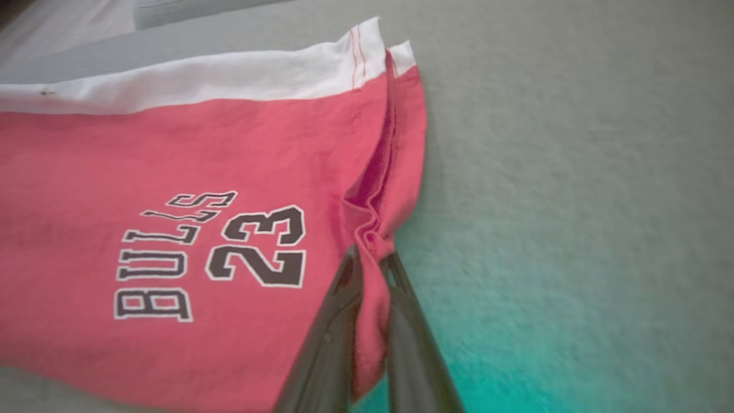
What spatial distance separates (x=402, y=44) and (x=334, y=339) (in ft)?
0.525

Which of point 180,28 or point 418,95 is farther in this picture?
point 180,28

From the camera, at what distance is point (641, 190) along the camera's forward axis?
0.110 m

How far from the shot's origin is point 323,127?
0.448 ft

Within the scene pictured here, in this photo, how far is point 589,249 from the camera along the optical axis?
0.335 ft

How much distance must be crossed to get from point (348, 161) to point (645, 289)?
0.394ft

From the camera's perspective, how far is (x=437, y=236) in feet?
0.364

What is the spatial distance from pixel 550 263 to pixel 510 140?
2.32 inches

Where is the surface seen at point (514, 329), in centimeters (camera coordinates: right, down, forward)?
(5.0, 3.4, 9.4)

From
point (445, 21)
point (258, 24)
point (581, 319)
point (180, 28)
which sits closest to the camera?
point (581, 319)

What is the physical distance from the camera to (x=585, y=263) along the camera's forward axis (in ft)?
0.329

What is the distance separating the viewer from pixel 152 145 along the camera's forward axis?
14.3cm

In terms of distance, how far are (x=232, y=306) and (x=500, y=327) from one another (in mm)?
93

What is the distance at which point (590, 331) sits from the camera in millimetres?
91

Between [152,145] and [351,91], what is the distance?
107mm

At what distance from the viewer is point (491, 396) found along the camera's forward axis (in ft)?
0.287

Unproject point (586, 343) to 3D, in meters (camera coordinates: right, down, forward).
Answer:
(0.072, 0.037, 0.090)

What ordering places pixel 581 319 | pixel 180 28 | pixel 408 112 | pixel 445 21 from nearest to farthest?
pixel 581 319, pixel 408 112, pixel 445 21, pixel 180 28

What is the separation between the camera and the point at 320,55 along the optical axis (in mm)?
151

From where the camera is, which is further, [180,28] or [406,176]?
[180,28]

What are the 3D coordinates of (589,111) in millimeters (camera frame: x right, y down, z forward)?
(106, -56, 130)

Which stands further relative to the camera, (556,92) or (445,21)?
(445,21)
